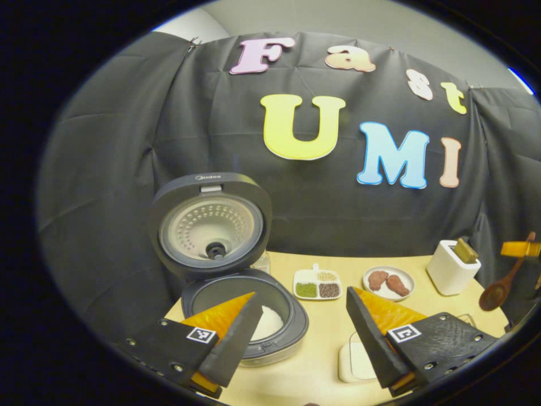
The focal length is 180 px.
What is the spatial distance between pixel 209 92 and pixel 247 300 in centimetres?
95.1

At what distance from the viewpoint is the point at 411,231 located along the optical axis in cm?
70.2

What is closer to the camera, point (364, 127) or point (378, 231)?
point (364, 127)

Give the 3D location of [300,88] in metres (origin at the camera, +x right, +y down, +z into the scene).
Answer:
(0.100, -0.573, 0.637)

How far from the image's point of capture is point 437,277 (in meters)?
0.42

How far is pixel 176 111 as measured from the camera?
72.9 centimetres

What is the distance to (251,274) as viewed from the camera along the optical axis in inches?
16.48

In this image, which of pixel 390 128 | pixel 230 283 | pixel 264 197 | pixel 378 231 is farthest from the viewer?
pixel 378 231

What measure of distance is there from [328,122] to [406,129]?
0.38m

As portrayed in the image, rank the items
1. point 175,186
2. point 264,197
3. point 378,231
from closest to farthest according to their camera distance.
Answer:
point 175,186 → point 264,197 → point 378,231

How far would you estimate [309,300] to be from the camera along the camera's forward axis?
49.9 cm

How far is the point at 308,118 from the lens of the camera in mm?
670

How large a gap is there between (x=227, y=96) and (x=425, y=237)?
51.88 inches

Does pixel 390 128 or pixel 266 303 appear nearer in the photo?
pixel 266 303

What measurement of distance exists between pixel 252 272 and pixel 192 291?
171 mm

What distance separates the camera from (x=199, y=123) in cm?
73.2

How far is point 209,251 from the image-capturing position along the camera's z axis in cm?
36.6

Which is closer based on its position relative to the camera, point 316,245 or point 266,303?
point 266,303

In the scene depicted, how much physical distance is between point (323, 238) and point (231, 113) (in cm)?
78.5

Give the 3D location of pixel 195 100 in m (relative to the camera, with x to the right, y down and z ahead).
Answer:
(-0.402, -0.572, 0.708)

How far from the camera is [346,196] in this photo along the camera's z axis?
28.55 inches

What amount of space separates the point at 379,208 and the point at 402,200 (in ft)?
0.42

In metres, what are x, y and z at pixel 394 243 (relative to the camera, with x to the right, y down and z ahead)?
(0.621, 0.237, 0.735)
